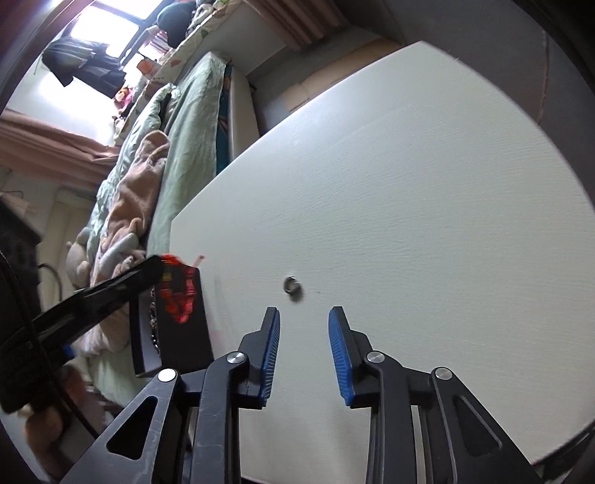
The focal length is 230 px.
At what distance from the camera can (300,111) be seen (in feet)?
0.703

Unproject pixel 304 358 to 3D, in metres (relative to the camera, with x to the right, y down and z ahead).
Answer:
(0.002, 0.071, 0.149)

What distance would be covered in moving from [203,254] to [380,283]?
0.202 m

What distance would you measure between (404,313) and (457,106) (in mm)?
156

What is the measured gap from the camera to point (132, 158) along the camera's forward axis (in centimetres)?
62.0

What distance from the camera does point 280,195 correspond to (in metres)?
0.199

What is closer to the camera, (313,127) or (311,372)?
(311,372)

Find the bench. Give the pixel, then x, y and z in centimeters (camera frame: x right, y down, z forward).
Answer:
[409, 223], at (6.6, -2.0, 12.8)

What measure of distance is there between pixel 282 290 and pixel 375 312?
0.075 metres

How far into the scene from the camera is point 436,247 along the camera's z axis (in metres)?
0.115

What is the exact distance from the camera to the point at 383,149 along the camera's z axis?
147mm

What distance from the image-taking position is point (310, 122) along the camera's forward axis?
0.200 meters

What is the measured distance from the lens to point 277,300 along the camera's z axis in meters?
0.174

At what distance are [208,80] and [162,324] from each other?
97.7 cm

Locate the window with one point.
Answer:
(108,26)

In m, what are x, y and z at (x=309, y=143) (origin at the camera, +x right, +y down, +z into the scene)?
(0.008, -0.104, 0.193)

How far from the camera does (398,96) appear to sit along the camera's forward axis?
0.146 m

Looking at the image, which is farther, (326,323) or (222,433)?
(326,323)

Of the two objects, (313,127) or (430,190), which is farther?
(313,127)
